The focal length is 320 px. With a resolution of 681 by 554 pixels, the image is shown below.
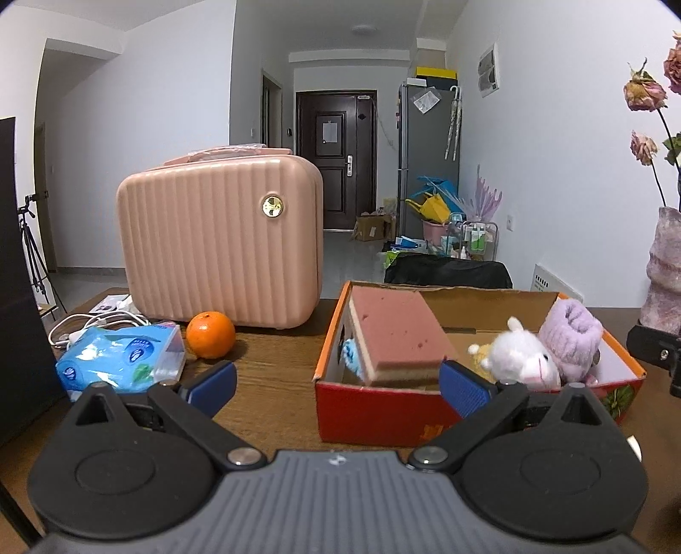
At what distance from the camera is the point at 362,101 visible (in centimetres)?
401.6

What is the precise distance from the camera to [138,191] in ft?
1.190

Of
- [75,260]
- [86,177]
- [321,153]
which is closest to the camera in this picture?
[86,177]

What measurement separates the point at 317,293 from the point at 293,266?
2.40 inches

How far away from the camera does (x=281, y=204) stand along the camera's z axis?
36.2 centimetres

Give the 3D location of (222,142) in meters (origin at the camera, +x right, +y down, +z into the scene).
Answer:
(-0.957, -1.172, 2.315)

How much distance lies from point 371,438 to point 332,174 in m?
4.543

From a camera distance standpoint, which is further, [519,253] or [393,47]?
[393,47]

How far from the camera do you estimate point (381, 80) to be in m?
3.825

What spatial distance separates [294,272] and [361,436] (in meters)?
0.218

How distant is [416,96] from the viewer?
2446 mm

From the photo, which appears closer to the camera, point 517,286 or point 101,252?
point 517,286

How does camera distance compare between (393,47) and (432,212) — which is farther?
(393,47)

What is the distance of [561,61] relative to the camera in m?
0.835

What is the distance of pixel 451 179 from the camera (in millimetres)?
2697

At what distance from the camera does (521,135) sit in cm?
137.2

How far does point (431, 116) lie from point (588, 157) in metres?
1.969

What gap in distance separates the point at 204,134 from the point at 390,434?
2737 millimetres

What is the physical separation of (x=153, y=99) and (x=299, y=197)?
9.524 ft

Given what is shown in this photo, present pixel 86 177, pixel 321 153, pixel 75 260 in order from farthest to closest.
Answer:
pixel 321 153, pixel 75 260, pixel 86 177

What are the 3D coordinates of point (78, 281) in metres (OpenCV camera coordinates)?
(-2.922, -0.042, 2.689)

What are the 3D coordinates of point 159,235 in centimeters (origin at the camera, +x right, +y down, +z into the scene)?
(-24.6, -6.8, 38.5)

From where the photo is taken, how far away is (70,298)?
2304 mm
